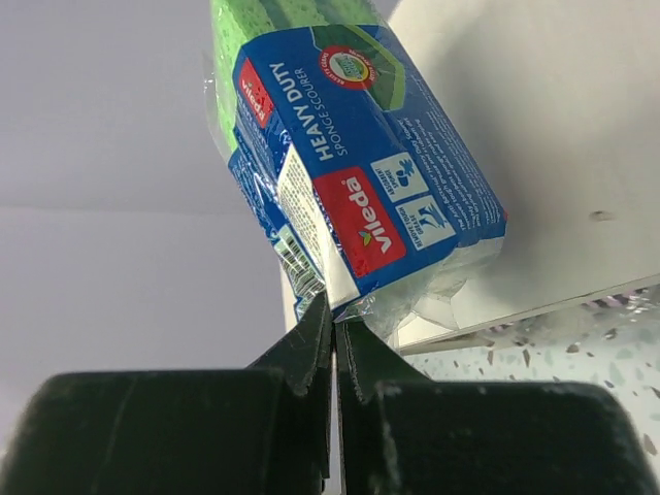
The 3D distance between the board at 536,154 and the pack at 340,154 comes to 8 centimeters.
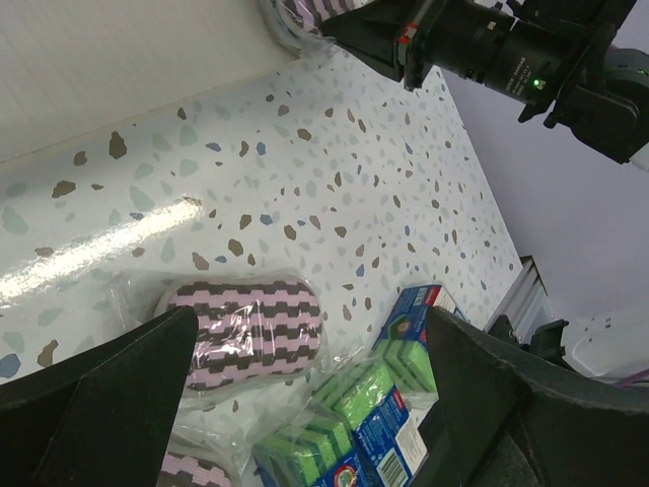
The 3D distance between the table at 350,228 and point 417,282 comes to 14 centimeters.
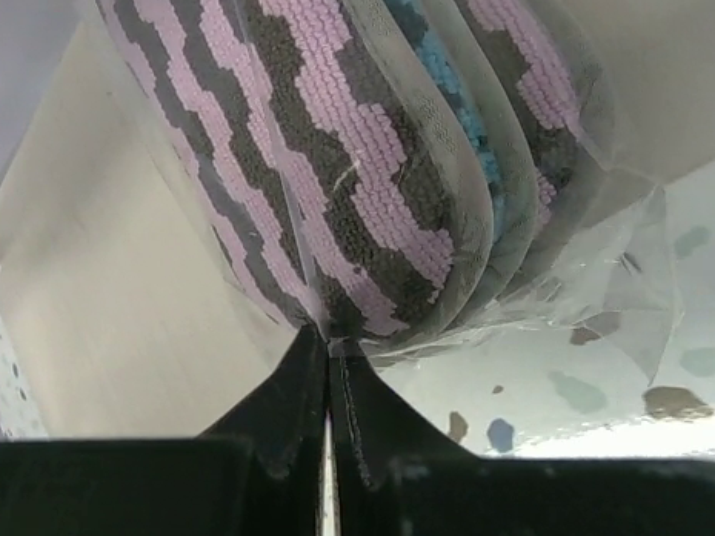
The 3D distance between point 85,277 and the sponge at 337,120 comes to 26 centimeters.
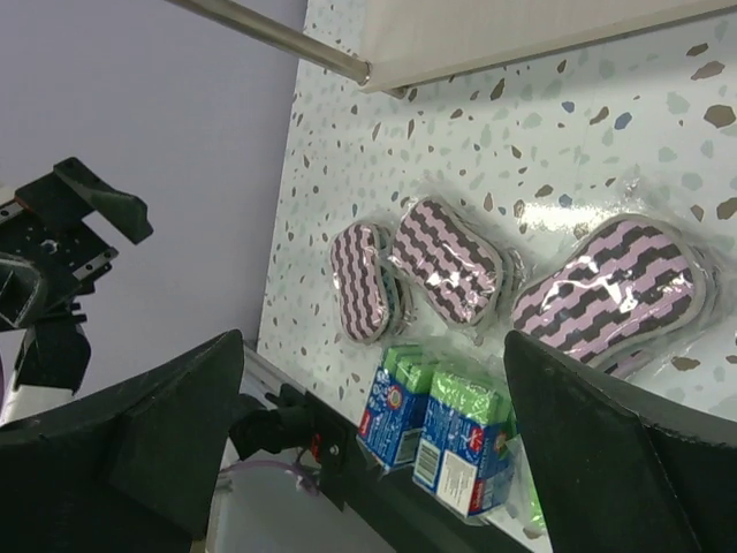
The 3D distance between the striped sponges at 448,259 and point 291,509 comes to 55 centimeters.
